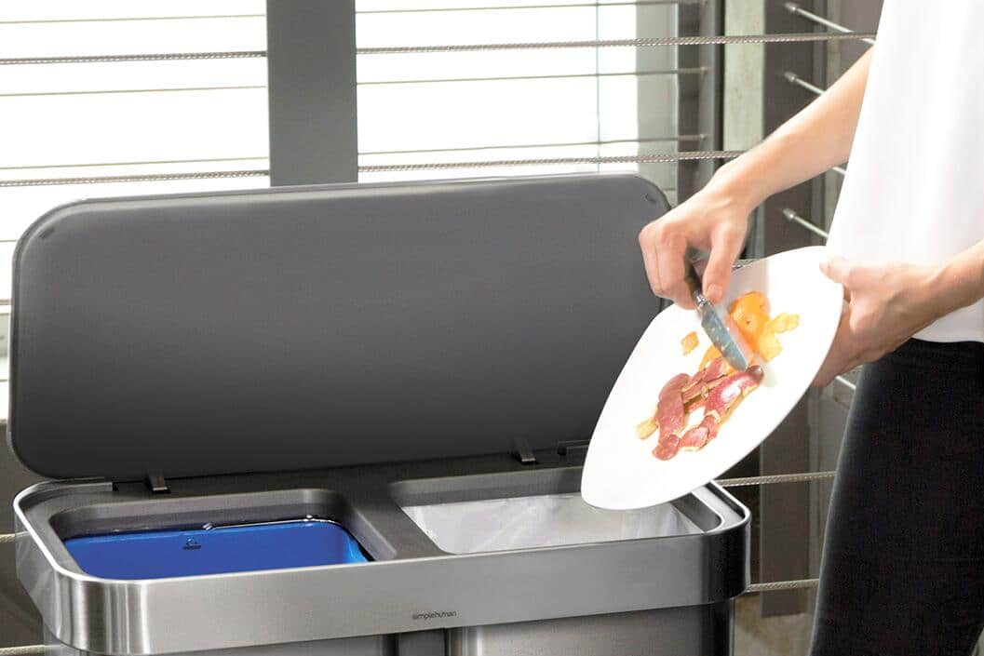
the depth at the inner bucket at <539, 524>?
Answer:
2.49 m
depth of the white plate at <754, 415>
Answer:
2.19 m
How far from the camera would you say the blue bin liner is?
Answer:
2.40 m
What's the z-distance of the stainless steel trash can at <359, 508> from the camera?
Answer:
2.39 m
